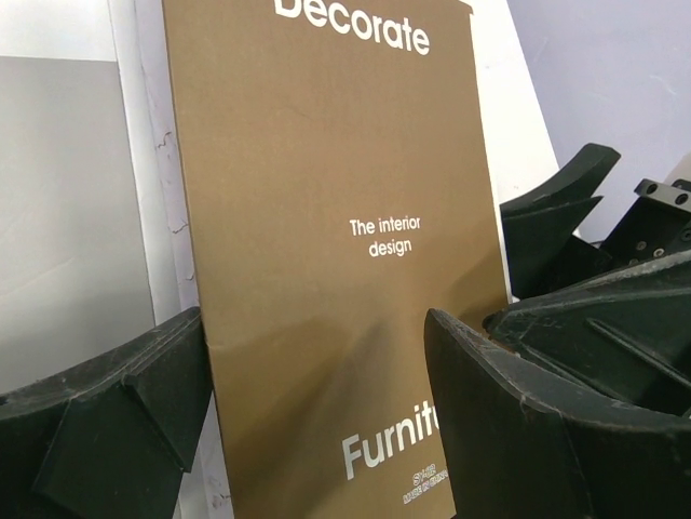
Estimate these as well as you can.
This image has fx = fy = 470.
Which is the far one, the surface at x=66, y=494 or the surface at x=416, y=324? The surface at x=416, y=324
How much farther from the camera is the surface at x=554, y=135 than the surface at x=246, y=335? Approximately 51.3 cm
How far off is the surface at x=442, y=465 from whoever took this picture? Approximately 18.2 cm
The surface at x=465, y=170 is it farther from camera than the surface at x=84, y=481? True or false? True
